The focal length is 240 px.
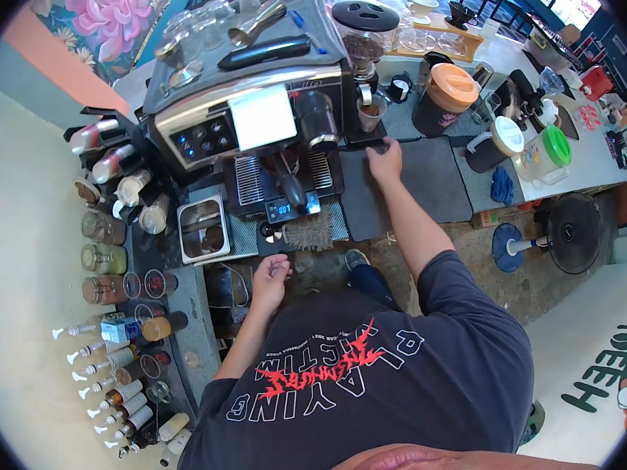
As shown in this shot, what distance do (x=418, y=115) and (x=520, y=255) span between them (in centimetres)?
166.2

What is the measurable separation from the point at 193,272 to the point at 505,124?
43.73 inches

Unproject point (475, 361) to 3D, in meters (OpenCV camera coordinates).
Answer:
(0.162, 0.127, 0.174)

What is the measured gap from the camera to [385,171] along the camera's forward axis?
570 mm

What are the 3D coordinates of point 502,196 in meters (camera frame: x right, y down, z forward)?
(0.678, -0.136, 0.660)

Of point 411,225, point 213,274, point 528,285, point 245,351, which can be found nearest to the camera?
point 245,351

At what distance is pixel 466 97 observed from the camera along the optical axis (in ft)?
1.607

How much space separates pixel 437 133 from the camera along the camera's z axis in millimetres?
713

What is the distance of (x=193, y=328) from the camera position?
706 mm

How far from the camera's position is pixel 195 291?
73.5 cm

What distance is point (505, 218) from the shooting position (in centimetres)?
149.8

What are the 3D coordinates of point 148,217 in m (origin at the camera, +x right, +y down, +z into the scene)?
(-0.511, -0.054, 0.618)

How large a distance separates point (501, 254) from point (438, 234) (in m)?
1.591

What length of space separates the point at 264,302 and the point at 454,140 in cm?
82.5

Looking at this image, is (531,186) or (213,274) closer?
(531,186)

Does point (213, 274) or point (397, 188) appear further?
point (213, 274)

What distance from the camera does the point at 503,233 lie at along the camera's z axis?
1.488 metres

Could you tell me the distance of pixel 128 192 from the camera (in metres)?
0.541

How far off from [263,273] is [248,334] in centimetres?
14.3

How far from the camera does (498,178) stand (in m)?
0.675

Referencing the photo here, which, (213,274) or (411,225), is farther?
(213,274)

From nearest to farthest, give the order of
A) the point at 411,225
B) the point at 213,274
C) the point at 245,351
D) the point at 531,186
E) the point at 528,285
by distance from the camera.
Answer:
the point at 245,351, the point at 411,225, the point at 531,186, the point at 213,274, the point at 528,285

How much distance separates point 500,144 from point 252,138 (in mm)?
687
